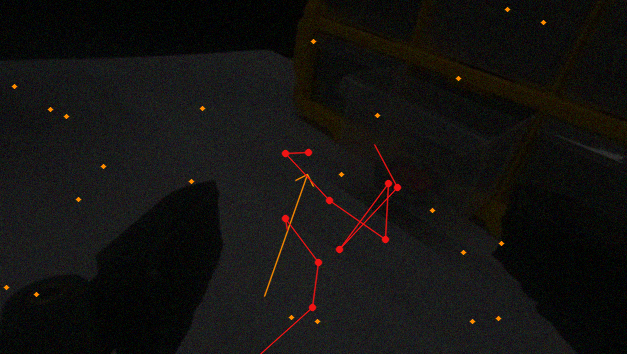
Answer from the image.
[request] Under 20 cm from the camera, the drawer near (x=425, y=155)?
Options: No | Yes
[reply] No
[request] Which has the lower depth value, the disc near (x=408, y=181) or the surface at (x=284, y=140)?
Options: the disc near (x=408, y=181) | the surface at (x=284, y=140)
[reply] the disc near (x=408, y=181)
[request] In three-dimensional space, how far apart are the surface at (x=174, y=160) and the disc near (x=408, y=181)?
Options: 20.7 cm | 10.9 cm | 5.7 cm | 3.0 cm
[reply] 20.7 cm
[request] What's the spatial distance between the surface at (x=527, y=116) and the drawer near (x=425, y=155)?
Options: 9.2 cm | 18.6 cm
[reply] 9.2 cm
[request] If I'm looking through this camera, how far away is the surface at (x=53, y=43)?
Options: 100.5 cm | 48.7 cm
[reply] 48.7 cm
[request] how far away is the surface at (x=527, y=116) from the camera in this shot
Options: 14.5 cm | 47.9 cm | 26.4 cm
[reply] 26.4 cm
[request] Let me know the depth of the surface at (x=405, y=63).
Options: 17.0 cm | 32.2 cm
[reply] 32.2 cm
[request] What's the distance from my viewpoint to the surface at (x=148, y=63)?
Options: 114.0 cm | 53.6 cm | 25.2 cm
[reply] 53.6 cm
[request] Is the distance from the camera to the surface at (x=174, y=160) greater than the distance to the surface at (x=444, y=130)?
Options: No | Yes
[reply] Yes
